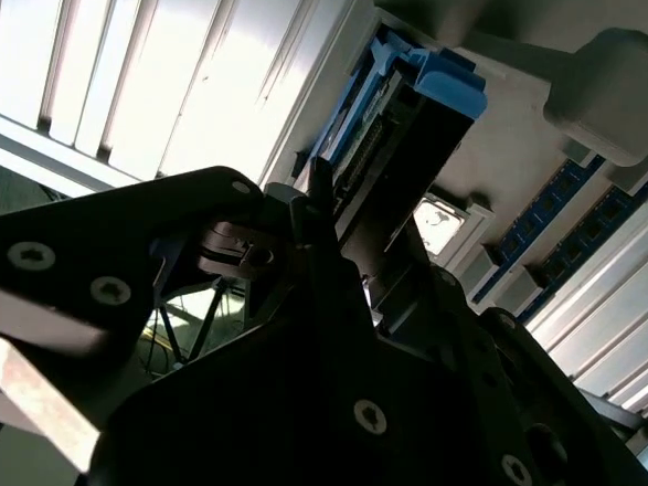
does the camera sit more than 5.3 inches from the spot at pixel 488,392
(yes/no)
no
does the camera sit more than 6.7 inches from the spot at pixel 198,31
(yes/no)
yes
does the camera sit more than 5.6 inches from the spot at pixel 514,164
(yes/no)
yes
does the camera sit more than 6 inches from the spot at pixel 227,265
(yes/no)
no
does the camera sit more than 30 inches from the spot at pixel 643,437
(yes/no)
no
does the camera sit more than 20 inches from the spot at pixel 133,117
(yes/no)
no
